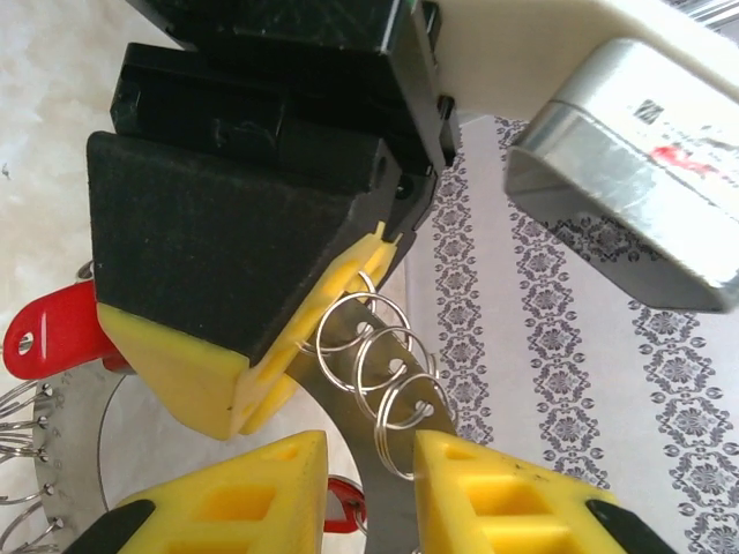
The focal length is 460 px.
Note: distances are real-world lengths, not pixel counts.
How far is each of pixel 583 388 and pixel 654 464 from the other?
4.39 inches

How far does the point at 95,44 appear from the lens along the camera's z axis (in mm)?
328

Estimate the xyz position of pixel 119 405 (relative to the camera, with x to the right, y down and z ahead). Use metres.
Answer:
(-0.161, 0.080, 0.289)

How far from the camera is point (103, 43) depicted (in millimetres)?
334

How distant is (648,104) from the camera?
0.071 meters

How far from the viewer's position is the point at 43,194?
0.903 ft

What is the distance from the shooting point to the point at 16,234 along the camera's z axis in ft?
0.847

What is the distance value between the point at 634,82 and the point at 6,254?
0.305 m

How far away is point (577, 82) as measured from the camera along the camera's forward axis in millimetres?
75

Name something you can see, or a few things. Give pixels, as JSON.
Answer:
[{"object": "keyring", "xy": [382, 443]}]

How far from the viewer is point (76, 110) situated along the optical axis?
305mm

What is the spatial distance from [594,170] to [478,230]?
699 millimetres

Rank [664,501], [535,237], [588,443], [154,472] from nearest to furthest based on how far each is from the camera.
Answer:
1. [154,472]
2. [664,501]
3. [588,443]
4. [535,237]

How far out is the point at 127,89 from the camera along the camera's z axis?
9.4 cm

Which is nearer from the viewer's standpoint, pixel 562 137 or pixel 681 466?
pixel 562 137

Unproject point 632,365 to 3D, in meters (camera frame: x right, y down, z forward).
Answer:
(0.332, 0.106, 0.570)

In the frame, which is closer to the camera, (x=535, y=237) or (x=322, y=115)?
(x=322, y=115)

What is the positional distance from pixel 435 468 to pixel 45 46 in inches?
14.42
